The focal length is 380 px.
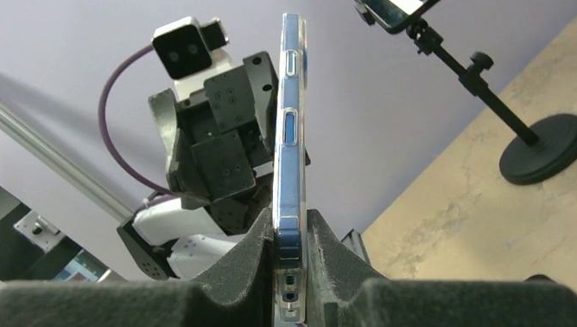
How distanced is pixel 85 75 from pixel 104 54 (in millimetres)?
62

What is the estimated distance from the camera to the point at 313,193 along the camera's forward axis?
0.789m

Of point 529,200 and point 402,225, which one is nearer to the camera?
point 529,200

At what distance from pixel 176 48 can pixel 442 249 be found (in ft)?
1.388

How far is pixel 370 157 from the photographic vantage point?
2.511 ft

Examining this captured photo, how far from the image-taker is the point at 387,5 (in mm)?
426

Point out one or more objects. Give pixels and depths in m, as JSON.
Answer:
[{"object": "phone", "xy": [289, 128], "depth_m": 0.142}]

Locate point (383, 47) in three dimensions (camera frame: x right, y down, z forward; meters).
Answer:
(0.181, -0.222, 0.722)

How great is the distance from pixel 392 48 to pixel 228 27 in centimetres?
31.7

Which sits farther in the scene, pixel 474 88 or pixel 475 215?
pixel 475 215

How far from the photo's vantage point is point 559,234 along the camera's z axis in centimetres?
37.0

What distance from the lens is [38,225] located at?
3.612 feet

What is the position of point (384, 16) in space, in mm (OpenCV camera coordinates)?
(107, -163, 421)

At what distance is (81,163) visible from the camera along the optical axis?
0.816 metres

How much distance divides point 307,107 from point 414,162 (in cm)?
24.5

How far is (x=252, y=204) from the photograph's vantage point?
406mm

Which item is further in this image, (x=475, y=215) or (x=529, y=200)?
(x=475, y=215)

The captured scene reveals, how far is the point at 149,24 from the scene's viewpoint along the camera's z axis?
739 mm
